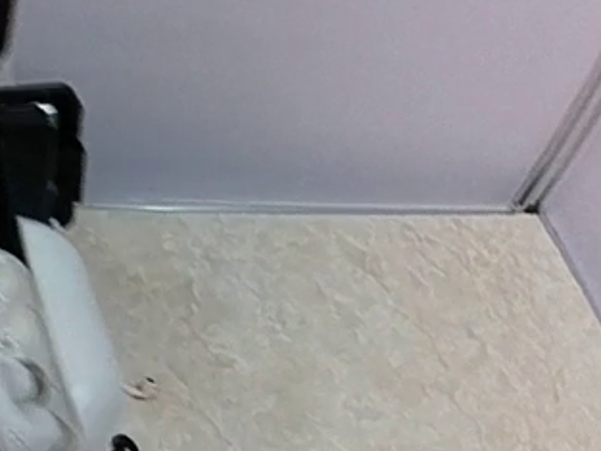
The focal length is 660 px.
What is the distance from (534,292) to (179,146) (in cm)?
43.9

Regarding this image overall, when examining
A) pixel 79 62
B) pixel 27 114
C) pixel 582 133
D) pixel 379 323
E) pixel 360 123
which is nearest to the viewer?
pixel 27 114

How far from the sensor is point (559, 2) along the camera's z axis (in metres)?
0.663

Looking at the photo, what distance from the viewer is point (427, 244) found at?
742 mm

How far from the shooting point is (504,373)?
2.103ft

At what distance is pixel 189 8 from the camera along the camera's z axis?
1.812 ft

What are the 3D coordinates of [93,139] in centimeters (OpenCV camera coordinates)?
(-20.6, -8.6, 62.7)

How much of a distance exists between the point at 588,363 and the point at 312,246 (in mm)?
341

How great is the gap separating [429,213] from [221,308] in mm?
304

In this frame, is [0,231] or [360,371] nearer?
[0,231]

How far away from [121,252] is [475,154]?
44.9 cm

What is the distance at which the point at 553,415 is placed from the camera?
0.620 m

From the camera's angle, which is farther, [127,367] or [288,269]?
[288,269]

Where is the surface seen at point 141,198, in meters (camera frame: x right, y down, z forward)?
(-0.172, -0.029, 0.693)

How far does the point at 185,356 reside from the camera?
0.546 metres

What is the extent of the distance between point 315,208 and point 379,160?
3.67 inches

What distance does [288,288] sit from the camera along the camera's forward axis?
634mm

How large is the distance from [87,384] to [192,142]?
54.0 cm

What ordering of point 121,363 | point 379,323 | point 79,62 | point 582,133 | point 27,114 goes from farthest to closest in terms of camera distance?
point 582,133, point 379,323, point 79,62, point 121,363, point 27,114

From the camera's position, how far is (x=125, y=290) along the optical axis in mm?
574

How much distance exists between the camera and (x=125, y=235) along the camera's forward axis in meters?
0.618

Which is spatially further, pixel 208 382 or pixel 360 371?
pixel 360 371

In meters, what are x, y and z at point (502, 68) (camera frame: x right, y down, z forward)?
(0.232, -0.172, 0.708)
